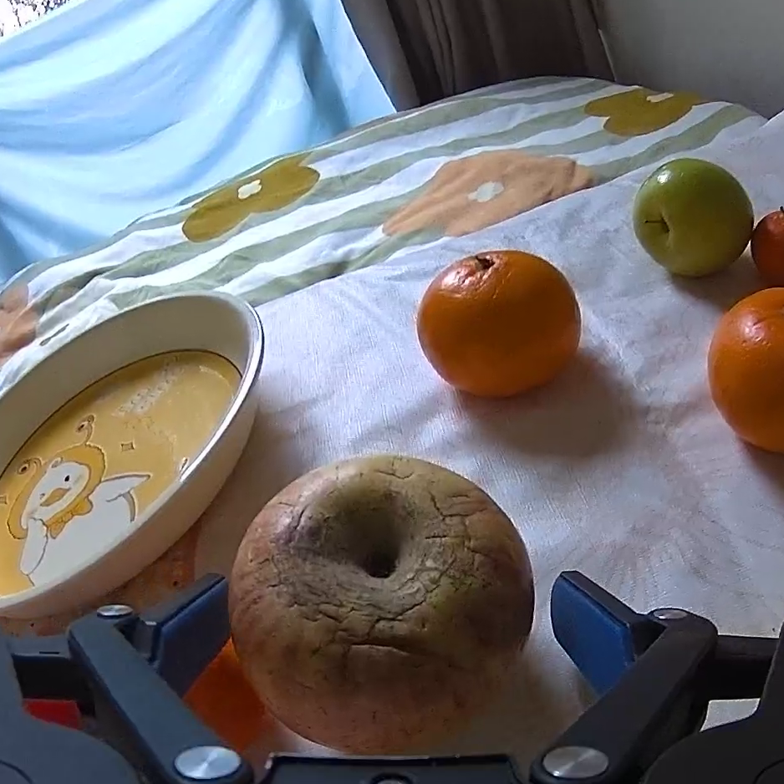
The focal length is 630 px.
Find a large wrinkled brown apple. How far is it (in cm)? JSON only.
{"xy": [384, 587], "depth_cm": 11.6}
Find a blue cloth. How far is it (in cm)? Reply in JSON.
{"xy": [221, 58], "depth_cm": 126.5}
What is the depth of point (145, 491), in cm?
25.1
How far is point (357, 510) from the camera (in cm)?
12.7
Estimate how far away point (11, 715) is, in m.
0.062
